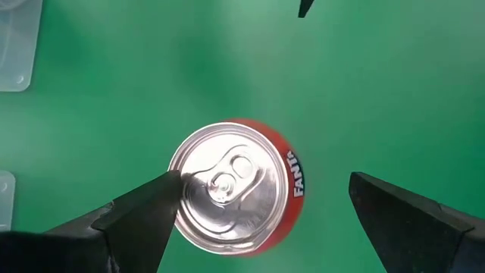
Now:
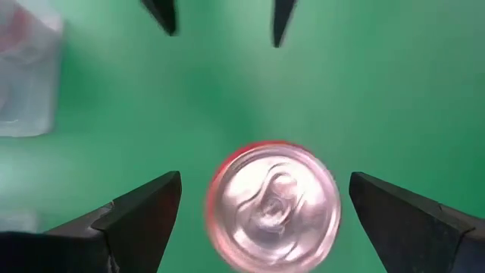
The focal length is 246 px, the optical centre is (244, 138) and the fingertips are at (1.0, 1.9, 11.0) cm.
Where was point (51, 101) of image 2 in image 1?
[30, 58]
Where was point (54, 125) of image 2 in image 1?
[32, 83]
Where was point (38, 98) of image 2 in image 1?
[16, 52]
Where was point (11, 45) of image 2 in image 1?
out of view
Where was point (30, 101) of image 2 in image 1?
[7, 54]
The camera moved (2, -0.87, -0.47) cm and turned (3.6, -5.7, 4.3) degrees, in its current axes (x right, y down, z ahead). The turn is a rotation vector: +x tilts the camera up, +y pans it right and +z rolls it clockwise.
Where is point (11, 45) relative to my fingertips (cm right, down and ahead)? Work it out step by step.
Match in image 1: out of view, so can't triangulate
Depth ≈ 21.0 cm
Right of the camera ≈ -20.1 cm
Down from the camera ≈ -8.1 cm
From the fingertips = (right, down, depth) − fingertips = (-20.1, -8.1, 21.0) − (1.0, 1.9, 11.0) = (-21.1, -10.0, 10.0) cm
Would the fingertips close on that exact spot? no
